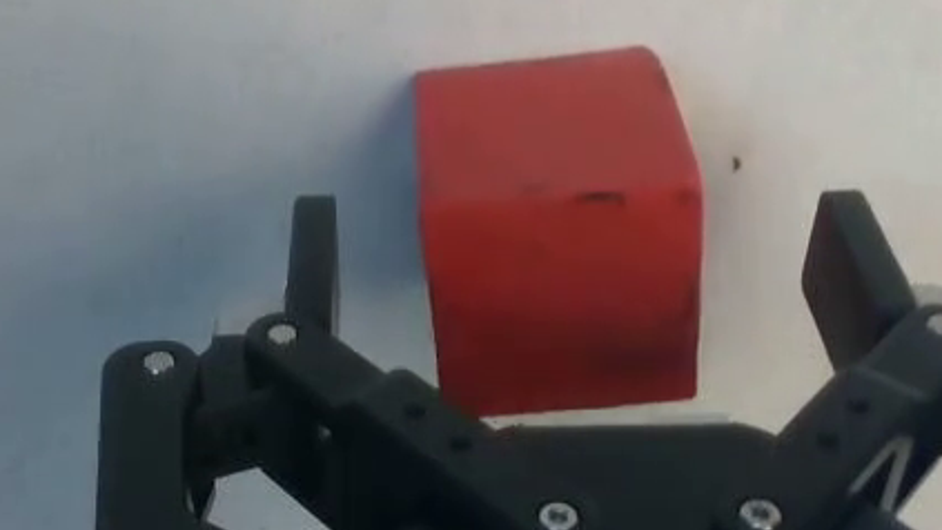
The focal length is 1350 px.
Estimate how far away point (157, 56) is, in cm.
26.9
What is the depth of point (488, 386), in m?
0.255
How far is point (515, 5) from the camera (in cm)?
26.2
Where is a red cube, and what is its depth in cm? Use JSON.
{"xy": [557, 174], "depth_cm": 23.4}
